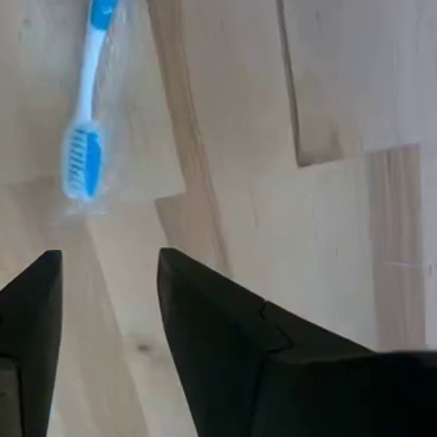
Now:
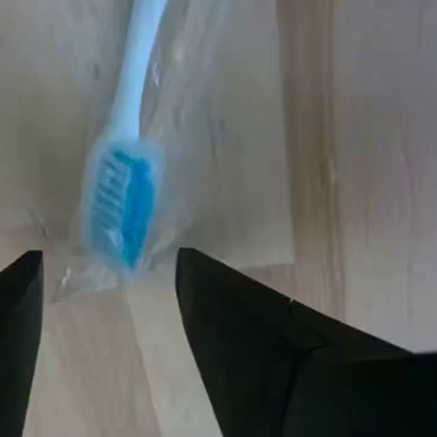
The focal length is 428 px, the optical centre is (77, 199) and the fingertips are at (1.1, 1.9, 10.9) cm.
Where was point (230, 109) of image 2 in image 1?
[138, 98]
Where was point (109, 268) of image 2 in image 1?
[77, 207]
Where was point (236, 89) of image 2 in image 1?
[141, 88]
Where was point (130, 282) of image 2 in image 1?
[90, 214]
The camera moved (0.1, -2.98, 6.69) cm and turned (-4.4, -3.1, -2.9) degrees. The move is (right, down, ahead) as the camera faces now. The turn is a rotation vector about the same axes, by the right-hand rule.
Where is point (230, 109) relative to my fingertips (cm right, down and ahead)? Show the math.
In image 1: (138, 98)
Lens distortion: small
With the camera's turn undone = (138, 98) rotated by (4.4, 3.1, 2.9) degrees = (169, 65)
Parallax in x = 169 - 230 = -61 px
Pixels from centre = 169 - 77 = 92 px
Depth = (focal length * move right - pixels from centre * move ahead) / parallax = (428 * 0.1 - 92 * 6.69) / (-61) = (42.8 - 615.48) / (-61) = -572.68 / (-61) = 9.4 cm
Right of the camera = (x - centre x) * depth / focal length = (230 - 77) * 9.4 / 428 = 3.4 cm
Down from the camera = (y - centre y) * depth / focal length = (109 - 199) * 9.4 / 428 = -2.0 cm
Offset = (right, down, depth) - fingertips = (3.4, -2.0, 9.4) - (1.1, 1.9, 10.9) = (2.3, -3.9, -1.5) cm
Between the fingers? no
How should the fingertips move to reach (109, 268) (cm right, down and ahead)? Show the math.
In image 1: (77, 207)
Lens distortion: small
With the camera's turn undone = (77, 207) rotated by (4.4, 3.1, 2.9) degrees = (101, 175)
Parallax in y = 175 - 268 = -93 px
Pixels from centre = 175 - 199 = -24 px
Depth = (focal length * move down - pixels from centre * move ahead) / parallax = (428 * (-2.98) - (-24) * 6.69) / (-93) = (-1275.44 - (-160.56)) / (-93) = -1114.88 / (-93) = 12.0 cm
Right of the camera = (x - centre x) * depth / focal length = (109 - 77) * 12.0 / 428 = 0.9 cm
Down from the camera = (y - centre y) * depth / focal length = (268 - 199) * 12.0 / 428 = 1.9 cm
Offset = (right, down, depth) - fingertips = (0.9, 1.9, 12.0) - (1.1, 1.9, 10.9) = (-0.2, 0.0, 1.1) cm
Between the fingers? maybe
